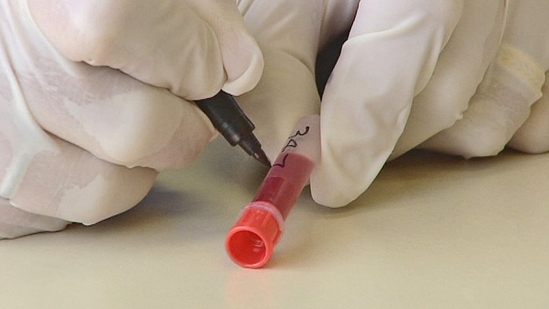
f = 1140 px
Let me know the depth of the red blood sample near (274, 200). Answer: 0.308 meters
How far away does the red vial cap sit from the point where this was shot? Answer: 0.299 meters
From this vantage point, how far off is the black marker pen? Answer: 0.324 meters
How far back from the lens is the spot at (381, 65)? Answer: 0.335 meters
